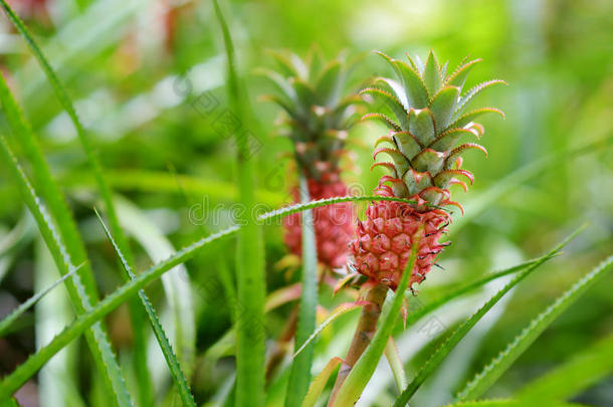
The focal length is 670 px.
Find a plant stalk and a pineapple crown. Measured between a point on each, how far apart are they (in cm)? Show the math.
Plant stalk: pixel (361, 335), depth ~ 34.3 cm
Pineapple crown: pixel (425, 128), depth ~ 33.5 cm
Offset across the image ~ 11.0 cm
Depth offset = 34.3 - 33.5 = 0.8 cm
Straight-line distance = sqrt(offset across the image**2 + depth offset**2) = sqrt(11.0**2 + 0.8**2) = 11.0 cm
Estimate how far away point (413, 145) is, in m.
0.338
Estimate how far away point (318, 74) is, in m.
0.447
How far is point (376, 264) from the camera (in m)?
0.340
